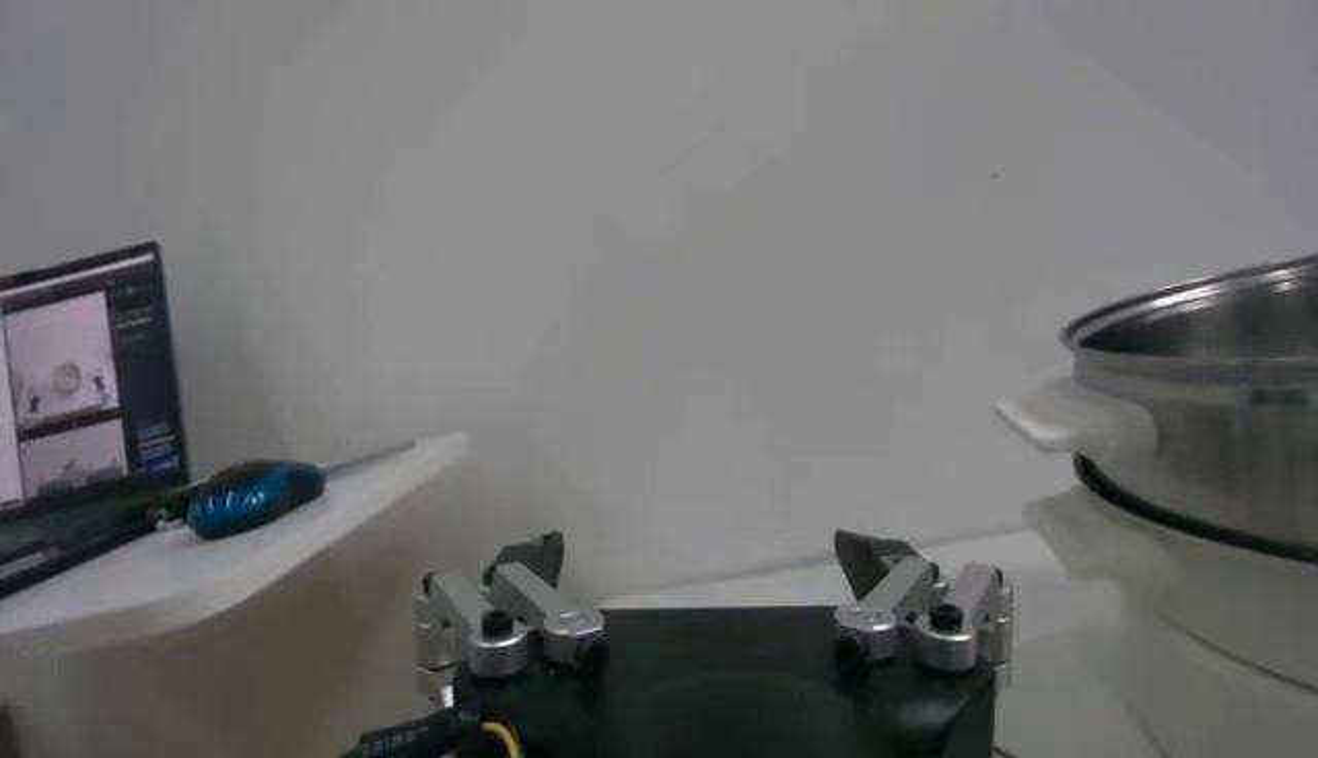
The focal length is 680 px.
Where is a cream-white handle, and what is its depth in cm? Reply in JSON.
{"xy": [1073, 419], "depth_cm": 29.9}
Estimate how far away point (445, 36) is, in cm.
64.1
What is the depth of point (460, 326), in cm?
68.4
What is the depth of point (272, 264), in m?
0.705
